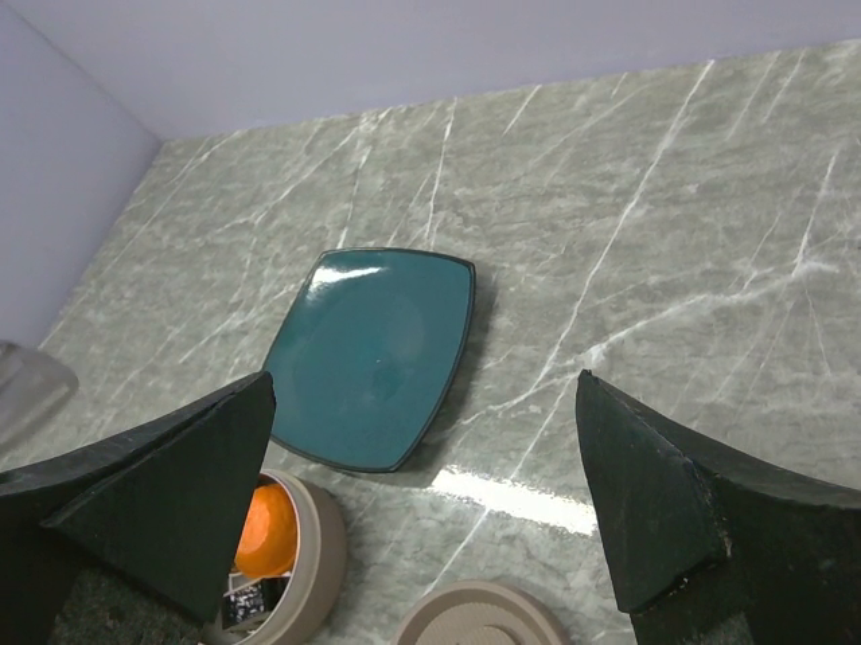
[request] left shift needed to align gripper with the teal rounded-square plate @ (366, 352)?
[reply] Yes.
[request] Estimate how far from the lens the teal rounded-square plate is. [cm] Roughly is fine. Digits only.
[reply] 43
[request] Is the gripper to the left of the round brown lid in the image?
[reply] Yes.
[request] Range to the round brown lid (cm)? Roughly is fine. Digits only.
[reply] 30
